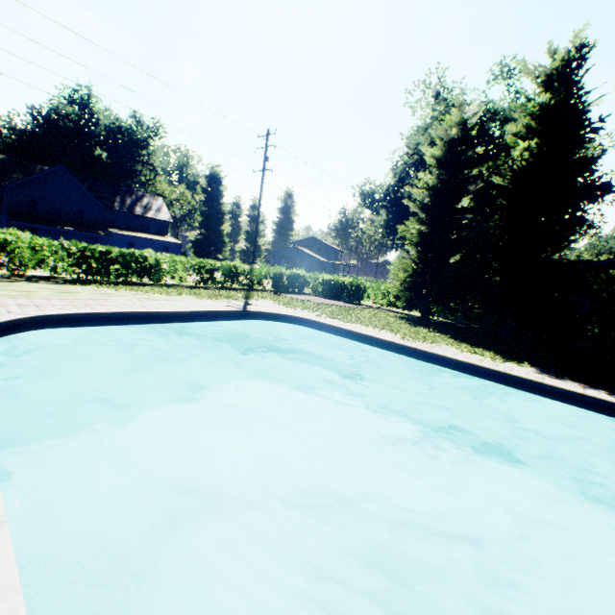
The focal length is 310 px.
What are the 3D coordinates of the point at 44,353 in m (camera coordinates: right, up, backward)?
(-6.76, -1.17, -7.91)

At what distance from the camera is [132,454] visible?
7.38m

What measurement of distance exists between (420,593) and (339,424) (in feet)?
17.8

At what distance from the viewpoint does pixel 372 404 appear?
11.2 metres

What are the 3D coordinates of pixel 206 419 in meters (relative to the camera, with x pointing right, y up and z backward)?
(-3.12, -3.44, -9.46)

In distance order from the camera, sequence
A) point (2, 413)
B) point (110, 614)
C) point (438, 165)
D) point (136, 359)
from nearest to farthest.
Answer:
point (110, 614) → point (2, 413) → point (136, 359) → point (438, 165)

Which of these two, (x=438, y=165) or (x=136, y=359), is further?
(x=438, y=165)

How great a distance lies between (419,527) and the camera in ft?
19.5

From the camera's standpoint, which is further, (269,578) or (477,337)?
(477,337)

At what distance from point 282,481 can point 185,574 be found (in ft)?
8.58

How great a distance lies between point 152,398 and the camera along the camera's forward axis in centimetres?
1050

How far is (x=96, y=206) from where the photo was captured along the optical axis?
44.7 m

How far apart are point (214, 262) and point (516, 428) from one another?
1763 cm

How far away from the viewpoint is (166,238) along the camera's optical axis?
49.8m

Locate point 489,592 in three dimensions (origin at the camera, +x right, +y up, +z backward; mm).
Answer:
(2822, -4416, -4766)

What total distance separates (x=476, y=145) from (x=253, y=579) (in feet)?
66.0

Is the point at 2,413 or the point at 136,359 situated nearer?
the point at 2,413

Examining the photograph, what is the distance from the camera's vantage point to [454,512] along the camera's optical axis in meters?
6.44

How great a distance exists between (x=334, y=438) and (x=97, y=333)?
7.55m

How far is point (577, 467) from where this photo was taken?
756 cm

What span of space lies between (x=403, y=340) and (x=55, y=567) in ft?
33.1

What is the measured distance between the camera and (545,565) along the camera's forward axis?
536 centimetres

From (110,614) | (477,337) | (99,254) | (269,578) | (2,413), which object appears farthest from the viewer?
(99,254)
